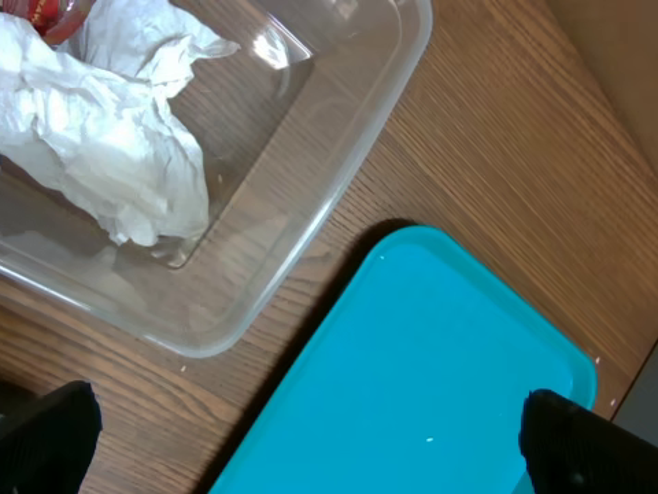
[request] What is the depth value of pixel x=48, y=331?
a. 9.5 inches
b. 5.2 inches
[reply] a
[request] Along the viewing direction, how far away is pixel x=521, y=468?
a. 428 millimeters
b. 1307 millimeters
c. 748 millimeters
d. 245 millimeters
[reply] a
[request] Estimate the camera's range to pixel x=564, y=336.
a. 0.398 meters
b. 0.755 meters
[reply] a
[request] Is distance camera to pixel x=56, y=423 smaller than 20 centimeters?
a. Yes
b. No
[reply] a
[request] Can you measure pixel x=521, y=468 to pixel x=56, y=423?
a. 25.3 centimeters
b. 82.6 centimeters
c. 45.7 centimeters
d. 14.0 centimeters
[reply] c
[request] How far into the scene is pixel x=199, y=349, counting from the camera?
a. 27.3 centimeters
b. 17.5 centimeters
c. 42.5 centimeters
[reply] b
